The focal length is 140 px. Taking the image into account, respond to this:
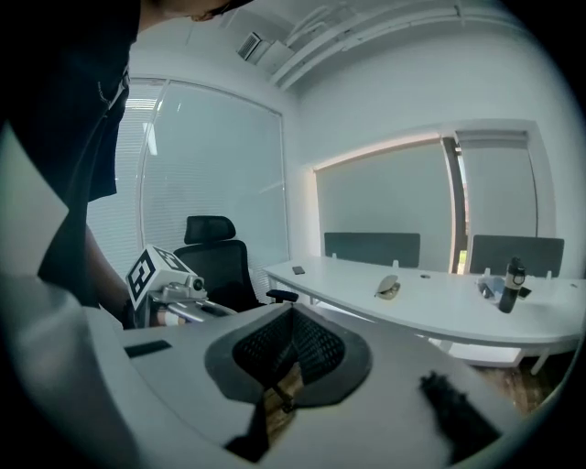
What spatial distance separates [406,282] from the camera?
0.625 m

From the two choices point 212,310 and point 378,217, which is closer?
point 212,310

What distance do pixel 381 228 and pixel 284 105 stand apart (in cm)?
169.8

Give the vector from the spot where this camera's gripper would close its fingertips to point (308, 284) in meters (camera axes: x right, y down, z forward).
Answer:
(0.080, 0.238, 0.671)

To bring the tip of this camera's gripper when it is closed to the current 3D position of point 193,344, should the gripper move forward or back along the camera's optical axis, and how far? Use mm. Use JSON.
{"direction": "back", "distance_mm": 64}

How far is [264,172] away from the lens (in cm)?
115.4

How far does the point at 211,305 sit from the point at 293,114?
1.938 meters

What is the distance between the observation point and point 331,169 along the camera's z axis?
1.351 meters

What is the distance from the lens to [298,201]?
1422mm

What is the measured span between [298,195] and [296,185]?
0.355 ft

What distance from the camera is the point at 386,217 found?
102.6 centimetres

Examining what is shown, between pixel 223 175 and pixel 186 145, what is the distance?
0.355m

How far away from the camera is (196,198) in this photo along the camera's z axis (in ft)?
2.607

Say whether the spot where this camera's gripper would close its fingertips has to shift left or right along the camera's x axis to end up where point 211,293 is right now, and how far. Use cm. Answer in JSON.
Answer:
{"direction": "left", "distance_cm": 49.8}

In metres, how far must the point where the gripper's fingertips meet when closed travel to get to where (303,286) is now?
0.701

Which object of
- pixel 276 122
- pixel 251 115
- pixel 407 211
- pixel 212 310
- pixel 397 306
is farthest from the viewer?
pixel 276 122

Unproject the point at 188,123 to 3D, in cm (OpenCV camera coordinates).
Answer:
(-78.4, -81.4, 68.9)

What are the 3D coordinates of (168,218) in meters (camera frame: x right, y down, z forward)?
(-0.792, -0.101, 0.676)

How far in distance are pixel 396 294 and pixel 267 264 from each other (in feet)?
3.195

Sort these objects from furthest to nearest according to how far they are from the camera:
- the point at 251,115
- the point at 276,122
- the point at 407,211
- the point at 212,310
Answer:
the point at 276,122 > the point at 251,115 > the point at 407,211 > the point at 212,310

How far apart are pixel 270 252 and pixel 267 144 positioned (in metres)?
1.022

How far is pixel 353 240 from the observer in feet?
3.564

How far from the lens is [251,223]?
108.3cm

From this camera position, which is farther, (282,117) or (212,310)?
(282,117)

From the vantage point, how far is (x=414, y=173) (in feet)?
2.692

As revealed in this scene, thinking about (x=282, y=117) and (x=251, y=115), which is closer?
(x=251, y=115)

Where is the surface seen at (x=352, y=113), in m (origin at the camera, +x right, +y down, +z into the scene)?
(0.514, -1.109, 0.967)
